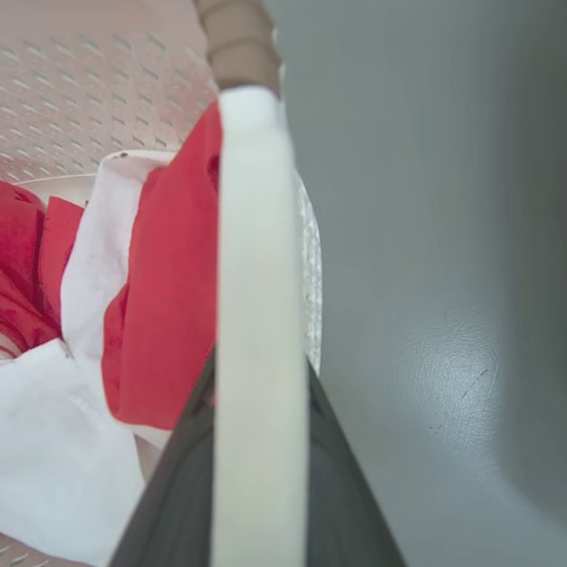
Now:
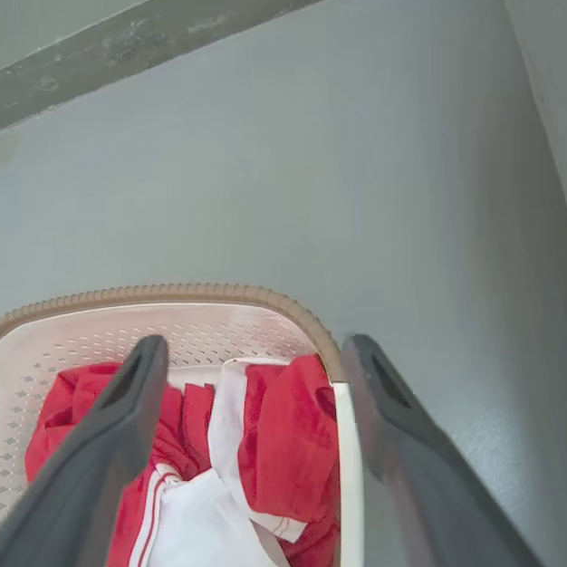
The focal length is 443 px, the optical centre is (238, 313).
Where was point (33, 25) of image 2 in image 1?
out of view
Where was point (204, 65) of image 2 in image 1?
out of view
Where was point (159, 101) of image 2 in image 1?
out of view
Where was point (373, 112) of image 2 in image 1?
out of view
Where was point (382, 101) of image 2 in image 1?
out of view
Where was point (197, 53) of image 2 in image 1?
out of view
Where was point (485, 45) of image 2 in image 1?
out of view
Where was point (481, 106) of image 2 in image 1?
out of view
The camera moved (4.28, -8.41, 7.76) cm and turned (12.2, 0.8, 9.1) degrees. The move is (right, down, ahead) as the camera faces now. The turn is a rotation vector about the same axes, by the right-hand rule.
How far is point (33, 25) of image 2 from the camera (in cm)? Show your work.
In image 1: out of view, so can't triangulate
Estimated depth ≈ 54.3 cm
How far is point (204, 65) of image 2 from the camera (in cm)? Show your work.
In image 1: out of view, so can't triangulate
Estimated depth ≈ 50.7 cm
